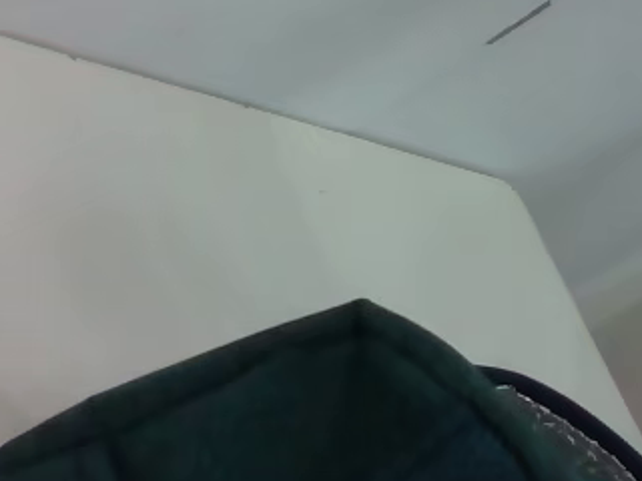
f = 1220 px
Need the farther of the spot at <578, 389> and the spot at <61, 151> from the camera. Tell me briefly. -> The spot at <578, 389> is farther.
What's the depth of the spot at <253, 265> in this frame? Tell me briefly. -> It's roughly 580 millimetres from the lens.
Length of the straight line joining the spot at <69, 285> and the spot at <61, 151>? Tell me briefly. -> Looks like 66 millimetres.
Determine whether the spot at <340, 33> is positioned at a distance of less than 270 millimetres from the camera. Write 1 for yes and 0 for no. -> 0
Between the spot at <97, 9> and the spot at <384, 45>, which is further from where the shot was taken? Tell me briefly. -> The spot at <384, 45> is further.
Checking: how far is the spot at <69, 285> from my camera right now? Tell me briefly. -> About 466 millimetres.
